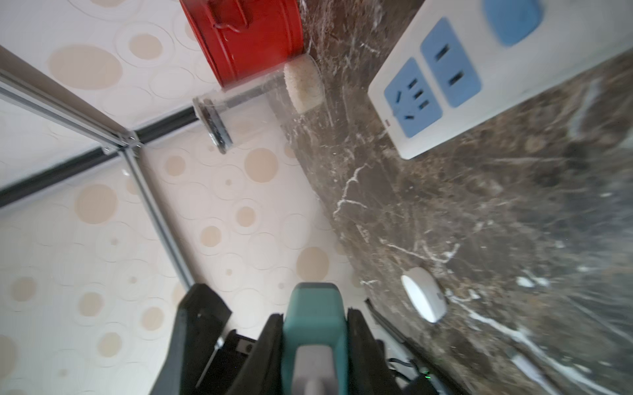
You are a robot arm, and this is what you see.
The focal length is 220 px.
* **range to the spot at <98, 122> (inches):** 20.7
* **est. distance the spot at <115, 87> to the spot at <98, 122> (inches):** 4.0
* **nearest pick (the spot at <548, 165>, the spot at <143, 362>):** spot at <548, 165>
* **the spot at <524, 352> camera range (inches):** 7.3
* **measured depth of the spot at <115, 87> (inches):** 19.4
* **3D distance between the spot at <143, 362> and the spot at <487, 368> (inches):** 30.9
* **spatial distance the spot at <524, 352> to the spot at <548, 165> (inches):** 6.6
